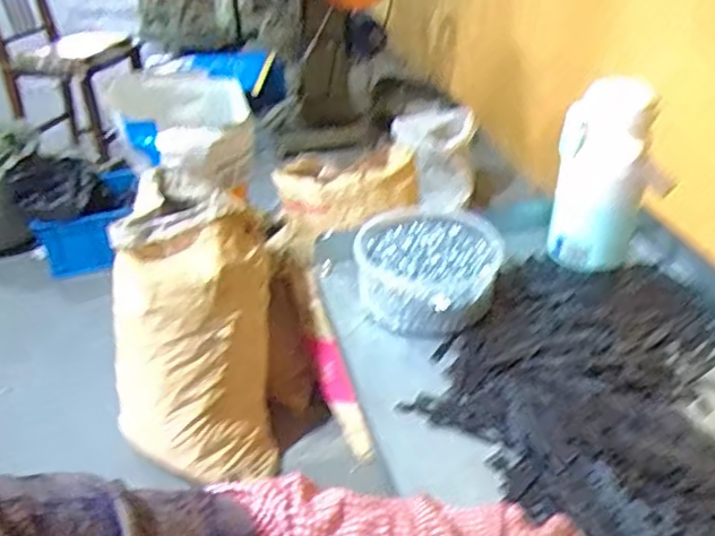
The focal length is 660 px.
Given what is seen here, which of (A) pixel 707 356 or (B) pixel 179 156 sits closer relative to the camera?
(A) pixel 707 356

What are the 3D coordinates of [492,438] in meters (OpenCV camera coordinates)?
(0.112, 0.141, 0.547)

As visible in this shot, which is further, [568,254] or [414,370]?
[568,254]

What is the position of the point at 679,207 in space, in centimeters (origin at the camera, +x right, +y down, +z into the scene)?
(84.7, -15.9, 173.1)

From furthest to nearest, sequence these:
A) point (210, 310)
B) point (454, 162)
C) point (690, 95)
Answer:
point (454, 162)
point (690, 95)
point (210, 310)

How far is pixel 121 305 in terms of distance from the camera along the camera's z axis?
1.307m

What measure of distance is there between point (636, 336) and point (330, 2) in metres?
2.414

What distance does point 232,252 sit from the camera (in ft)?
4.310

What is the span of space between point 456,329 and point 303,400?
1067 mm

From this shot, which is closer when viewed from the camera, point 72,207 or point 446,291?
point 446,291

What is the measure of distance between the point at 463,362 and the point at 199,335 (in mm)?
821

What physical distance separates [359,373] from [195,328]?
768 millimetres

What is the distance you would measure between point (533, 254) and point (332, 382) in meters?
0.913

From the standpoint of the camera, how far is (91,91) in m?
2.620

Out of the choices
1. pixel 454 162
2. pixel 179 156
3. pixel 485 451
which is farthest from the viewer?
pixel 454 162

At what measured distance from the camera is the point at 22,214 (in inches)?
83.83

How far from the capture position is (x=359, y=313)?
0.687 m

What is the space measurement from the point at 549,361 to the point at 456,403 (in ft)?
0.320

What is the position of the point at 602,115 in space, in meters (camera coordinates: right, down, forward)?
(0.251, -0.156, 0.674)

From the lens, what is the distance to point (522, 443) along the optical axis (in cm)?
53.4

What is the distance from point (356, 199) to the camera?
144.7cm

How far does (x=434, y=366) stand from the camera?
622mm

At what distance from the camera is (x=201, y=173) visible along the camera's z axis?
162.4 cm
